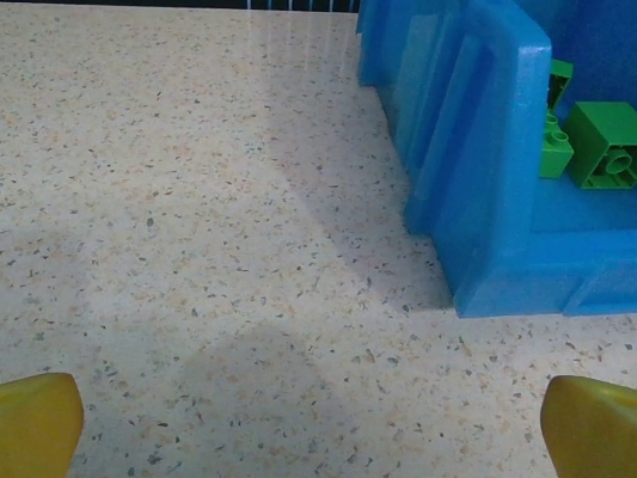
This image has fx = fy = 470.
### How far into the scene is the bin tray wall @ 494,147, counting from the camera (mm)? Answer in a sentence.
The range from the camera to the bin tray wall @ 494,147 is 144 mm.

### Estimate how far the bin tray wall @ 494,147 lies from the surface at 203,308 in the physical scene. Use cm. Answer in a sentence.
Taking depth into account, the surface at 203,308 and the bin tray wall @ 494,147 are 12.7 cm apart.

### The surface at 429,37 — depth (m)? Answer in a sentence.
Looking through the camera, the surface at 429,37 is about 0.201 m away.

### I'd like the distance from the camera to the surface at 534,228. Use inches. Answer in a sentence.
The estimated depth of the surface at 534,228 from the camera is 9.4 in.

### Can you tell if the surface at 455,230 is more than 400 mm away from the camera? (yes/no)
No

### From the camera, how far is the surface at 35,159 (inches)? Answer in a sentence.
In this image, the depth of the surface at 35,159 is roughly 9.6 in.

